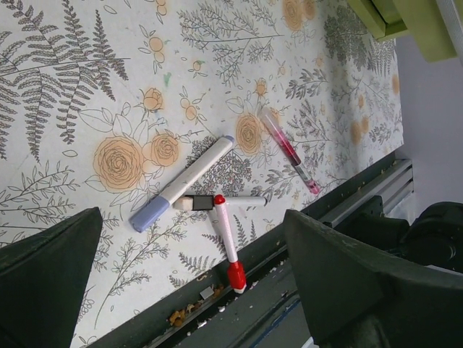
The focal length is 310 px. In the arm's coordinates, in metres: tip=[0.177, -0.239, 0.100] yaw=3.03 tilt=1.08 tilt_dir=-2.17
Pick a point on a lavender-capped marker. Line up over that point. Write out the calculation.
Lavender-capped marker: pixel (184, 183)
Going straight down, the gripper lands at: (106, 206)
Error right in the image ≈ 0.062 m
Error up in the image ≈ 0.016 m
Image right, in the arm's axes = (cos(yaw), sin(yaw)) = (cos(3.03), sin(3.03)) = (-0.994, 0.111)
Image up, in the arm's axes = (-sin(yaw), cos(yaw)) = (-0.111, -0.994)
Move = error right * image right + error up * image up = 0.062 * (-0.994, 0.111) + 0.016 * (-0.111, -0.994) = (-0.063, -0.009) m
Target = tip + move = (0.177, -0.239) + (-0.063, -0.009) = (0.114, -0.248) m
Distance to move = sqrt((-0.063)^2 + (-0.009)^2) = 0.064 m
Lined up before the move (within 0.02 m)? 0.064 >= 0.02, so no
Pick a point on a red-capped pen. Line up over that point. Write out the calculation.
Red-capped pen: pixel (226, 242)
Going straight down, the gripper lands at: (106, 206)
Error right in the image ≈ 0.113 m
Error up in the image ≈ -0.038 m
Image right, in the arm's axes = (cos(yaw), sin(yaw)) = (cos(3.03), sin(3.03)) = (-0.994, 0.111)
Image up, in the arm's axes = (-sin(yaw), cos(yaw)) = (-0.111, -0.994)
Move = error right * image right + error up * image up = 0.113 * (-0.994, 0.111) + (-0.038) * (-0.111, -0.994) = (-0.108, 0.050) m
Target = tip + move = (0.177, -0.239) + (-0.108, 0.050) = (0.069, -0.189) m
Distance to move = sqrt((-0.108)^2 + 0.050^2) = 0.119 m
Lined up before the move (within 0.02 m)? 0.119 >= 0.02, so no
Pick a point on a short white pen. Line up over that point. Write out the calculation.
Short white pen: pixel (249, 201)
Going straight down, the gripper lands at: (106, 206)
Error right in the image ≈ 0.145 m
Error up in the image ≈ -0.003 m
Image right, in the arm's axes = (cos(yaw), sin(yaw)) = (cos(3.03), sin(3.03)) = (-0.994, 0.111)
Image up, in the arm's axes = (-sin(yaw), cos(yaw)) = (-0.111, -0.994)
Move = error right * image right + error up * image up = 0.145 * (-0.994, 0.111) + (-0.003) * (-0.111, -0.994) = (-0.144, 0.019) m
Target = tip + move = (0.177, -0.239) + (-0.144, 0.019) = (0.033, -0.220) m
Distance to move = sqrt((-0.144)^2 + 0.019^2) = 0.145 m
Lined up before the move (within 0.02 m)? 0.145 >= 0.02, so no
